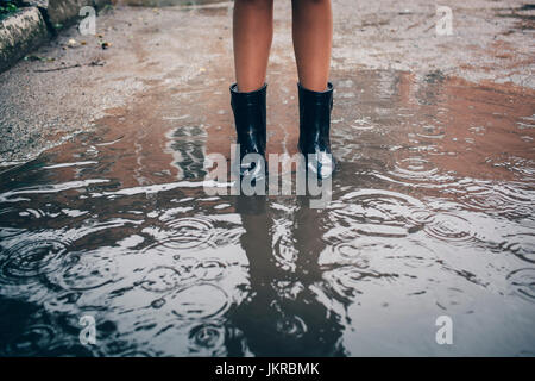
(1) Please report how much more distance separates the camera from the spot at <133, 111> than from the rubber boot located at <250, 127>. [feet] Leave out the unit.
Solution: 1.5
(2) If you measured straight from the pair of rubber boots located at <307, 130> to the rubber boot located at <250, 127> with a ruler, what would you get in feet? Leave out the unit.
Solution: 0.6
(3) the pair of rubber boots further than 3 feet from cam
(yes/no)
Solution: Yes.
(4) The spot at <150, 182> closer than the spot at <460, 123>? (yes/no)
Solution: Yes.
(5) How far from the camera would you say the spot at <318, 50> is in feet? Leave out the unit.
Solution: 6.0
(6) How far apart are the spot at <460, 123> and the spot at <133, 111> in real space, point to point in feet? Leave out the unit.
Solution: 4.0
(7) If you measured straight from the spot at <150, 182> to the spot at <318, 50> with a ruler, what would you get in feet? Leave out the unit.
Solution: 2.1
